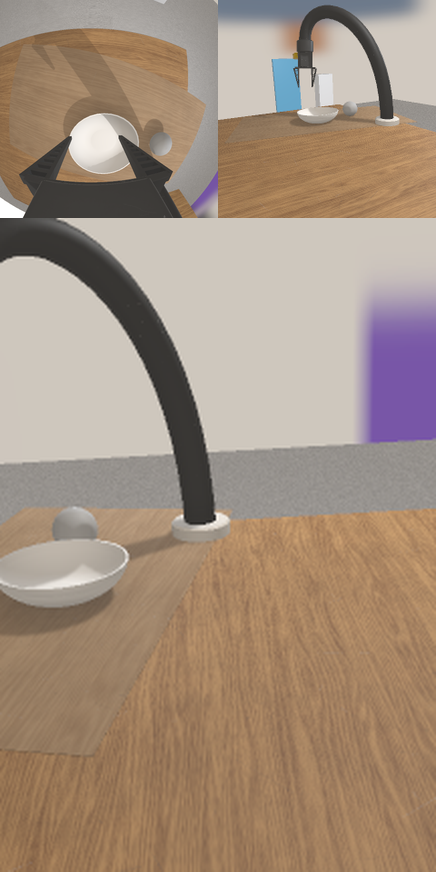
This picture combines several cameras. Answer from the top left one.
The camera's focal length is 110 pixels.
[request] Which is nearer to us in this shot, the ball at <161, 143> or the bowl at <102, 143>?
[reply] Looks like the ball.
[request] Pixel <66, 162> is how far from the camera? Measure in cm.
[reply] Looks like 28.6 cm.
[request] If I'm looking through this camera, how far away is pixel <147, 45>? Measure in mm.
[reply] Pixel <147, 45> sits about 248 mm away.
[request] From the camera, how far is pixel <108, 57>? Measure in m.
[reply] Pixel <108, 57> sits about 0.245 m away.
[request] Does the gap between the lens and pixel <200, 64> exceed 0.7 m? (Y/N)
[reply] Y
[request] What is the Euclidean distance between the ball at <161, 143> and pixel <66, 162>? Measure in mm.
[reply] Somewhere around 284 mm.
